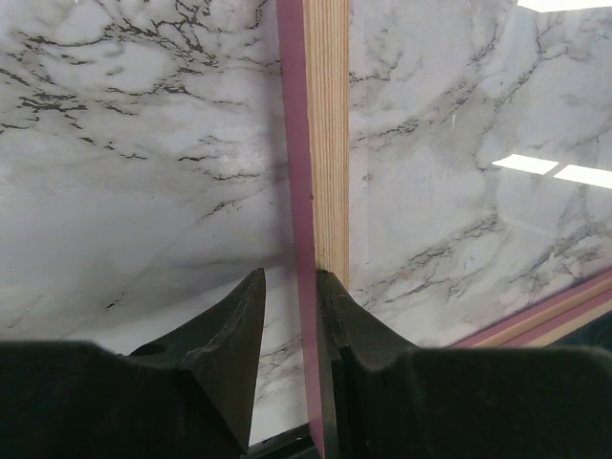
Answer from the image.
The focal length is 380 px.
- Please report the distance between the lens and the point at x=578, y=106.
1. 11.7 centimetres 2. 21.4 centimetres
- 2. 21.4 centimetres
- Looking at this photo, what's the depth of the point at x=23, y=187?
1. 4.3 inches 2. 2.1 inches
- 1. 4.3 inches
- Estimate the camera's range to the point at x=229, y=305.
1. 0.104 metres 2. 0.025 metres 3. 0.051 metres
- 1. 0.104 metres
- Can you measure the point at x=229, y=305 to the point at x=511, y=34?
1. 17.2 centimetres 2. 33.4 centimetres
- 1. 17.2 centimetres
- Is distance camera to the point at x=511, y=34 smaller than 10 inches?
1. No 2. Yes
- 2. Yes
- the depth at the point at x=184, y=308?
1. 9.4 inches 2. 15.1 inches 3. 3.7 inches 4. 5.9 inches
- 4. 5.9 inches
